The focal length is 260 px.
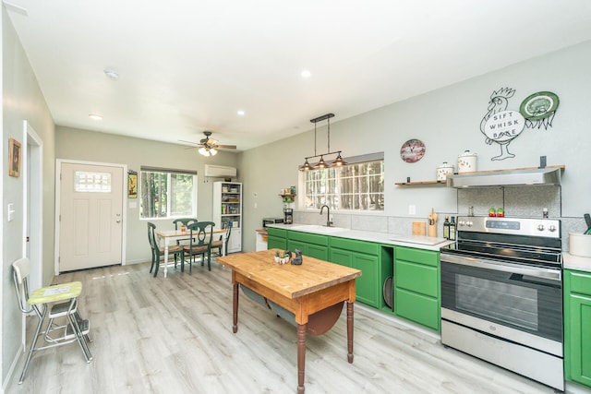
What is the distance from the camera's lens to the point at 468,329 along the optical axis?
2205 millimetres

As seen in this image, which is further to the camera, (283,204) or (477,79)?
(283,204)

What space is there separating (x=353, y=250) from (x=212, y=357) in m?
1.85

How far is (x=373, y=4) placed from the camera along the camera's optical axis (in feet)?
5.70

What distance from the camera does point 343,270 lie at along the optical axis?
2.16 m

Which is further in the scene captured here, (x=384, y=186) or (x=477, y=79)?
(x=384, y=186)

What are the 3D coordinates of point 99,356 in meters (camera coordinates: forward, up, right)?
(2.22, -1.36, -1.68)

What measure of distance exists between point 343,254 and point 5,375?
3051 mm

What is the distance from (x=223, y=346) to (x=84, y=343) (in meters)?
1.15

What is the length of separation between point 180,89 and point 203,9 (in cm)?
146

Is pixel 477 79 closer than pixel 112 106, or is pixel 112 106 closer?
pixel 477 79

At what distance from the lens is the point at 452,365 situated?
211cm

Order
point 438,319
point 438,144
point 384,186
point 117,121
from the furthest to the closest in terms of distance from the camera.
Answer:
point 117,121
point 384,186
point 438,144
point 438,319

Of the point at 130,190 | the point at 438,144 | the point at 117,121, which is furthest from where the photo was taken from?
the point at 130,190

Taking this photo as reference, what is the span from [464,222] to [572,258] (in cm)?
78

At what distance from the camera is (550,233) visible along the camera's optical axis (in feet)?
7.04

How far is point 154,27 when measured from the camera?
1965 millimetres

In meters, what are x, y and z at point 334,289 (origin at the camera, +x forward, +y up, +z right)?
(2.04, -0.72, 0.31)

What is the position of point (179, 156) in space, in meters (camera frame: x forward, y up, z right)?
(5.93, 0.93, -2.64)

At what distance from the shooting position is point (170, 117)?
404 centimetres

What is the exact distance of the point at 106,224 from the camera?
199 inches

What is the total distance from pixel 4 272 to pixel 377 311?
3.35 metres

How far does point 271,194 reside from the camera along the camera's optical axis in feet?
18.8
